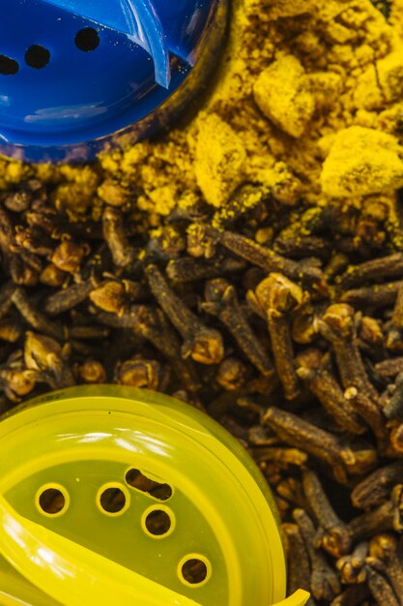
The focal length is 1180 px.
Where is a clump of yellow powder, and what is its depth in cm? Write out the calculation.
Pixel: (218, 160)
Endpoints: (215, 114), (219, 206)
Span in pixels = √((219 − 215)² + (206 − 114)²) = 92 px
Physical span ≈ 1.2 cm
Distance from the camera = focal length × physical span / span in pixels = 1180 × 1.2 / 92 = 15.4 cm
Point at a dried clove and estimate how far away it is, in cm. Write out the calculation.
Pixel: (187, 322)
Endpoints: (146, 267), (217, 363)
Span in pixels = √((217 − 146)² + (363 − 267)²) = 119 px
Physical span ≈ 1.5 cm
Distance from the camera = focal length × physical span / span in pixels = 1180 × 1.5 / 119 = 14.9 cm
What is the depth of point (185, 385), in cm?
15.5
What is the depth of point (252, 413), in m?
0.16
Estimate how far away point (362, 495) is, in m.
0.15
